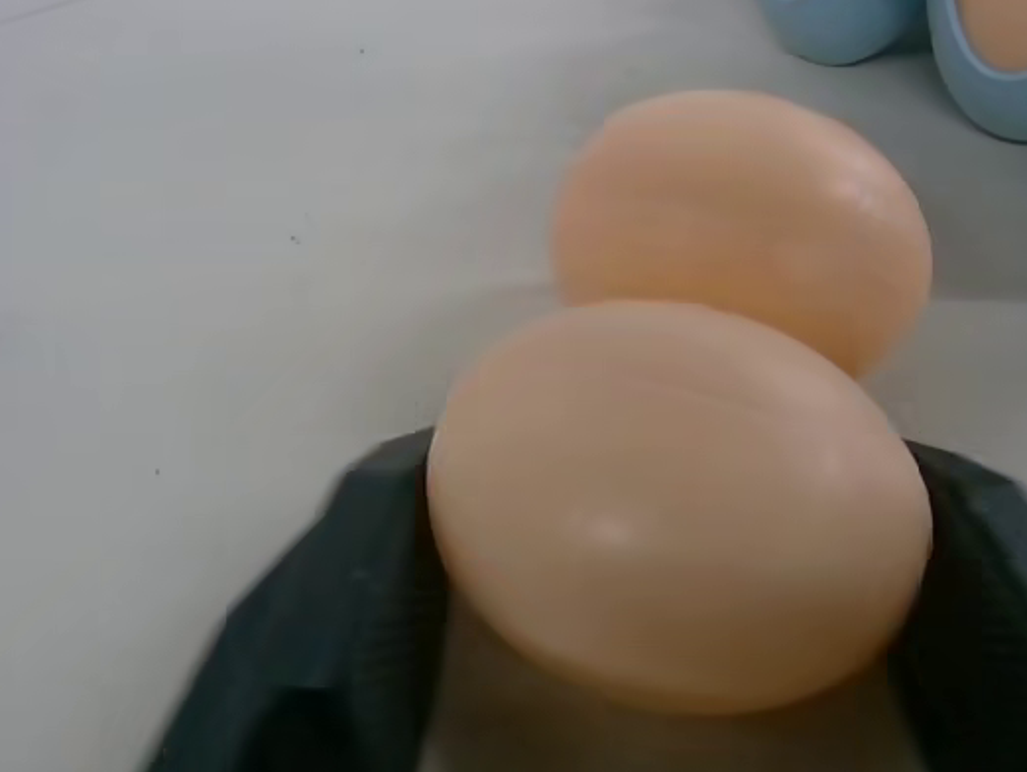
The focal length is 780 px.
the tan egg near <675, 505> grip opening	4.9cm
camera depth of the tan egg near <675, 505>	6.8cm
